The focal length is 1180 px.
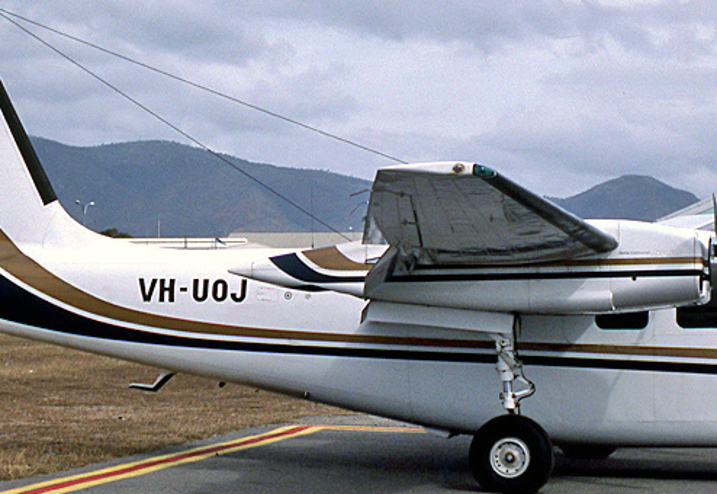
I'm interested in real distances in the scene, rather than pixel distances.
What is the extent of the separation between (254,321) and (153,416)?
6212 millimetres

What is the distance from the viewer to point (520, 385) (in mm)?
12241

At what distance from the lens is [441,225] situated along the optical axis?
434 inches

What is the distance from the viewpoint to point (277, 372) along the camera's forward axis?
13.7 meters

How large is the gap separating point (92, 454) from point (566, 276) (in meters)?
6.34

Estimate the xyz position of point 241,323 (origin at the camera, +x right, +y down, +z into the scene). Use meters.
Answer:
(-1.34, 0.89, 13.81)

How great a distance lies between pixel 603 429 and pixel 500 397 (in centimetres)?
117

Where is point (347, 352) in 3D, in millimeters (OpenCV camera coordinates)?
(-122, 1191, 13400)

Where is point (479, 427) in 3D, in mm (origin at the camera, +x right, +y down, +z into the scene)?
(1319, 1969, 12771)

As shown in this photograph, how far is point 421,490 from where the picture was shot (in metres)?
12.0

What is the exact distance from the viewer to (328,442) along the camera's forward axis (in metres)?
16.1

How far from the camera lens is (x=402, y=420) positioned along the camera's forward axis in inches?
528

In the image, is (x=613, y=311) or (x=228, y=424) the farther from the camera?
(x=228, y=424)

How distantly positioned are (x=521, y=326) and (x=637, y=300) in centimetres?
159

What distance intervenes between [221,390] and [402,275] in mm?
13150

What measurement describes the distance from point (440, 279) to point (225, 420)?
7650mm

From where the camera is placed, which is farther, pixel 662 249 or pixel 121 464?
pixel 121 464

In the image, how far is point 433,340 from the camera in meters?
13.0

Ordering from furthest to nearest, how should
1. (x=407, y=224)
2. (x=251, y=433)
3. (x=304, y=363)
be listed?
(x=251, y=433) → (x=304, y=363) → (x=407, y=224)

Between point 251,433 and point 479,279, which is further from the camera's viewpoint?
point 251,433

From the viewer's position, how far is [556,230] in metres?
11.0

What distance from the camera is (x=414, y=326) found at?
12.9m

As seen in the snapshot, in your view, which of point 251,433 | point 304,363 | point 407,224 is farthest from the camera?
point 251,433
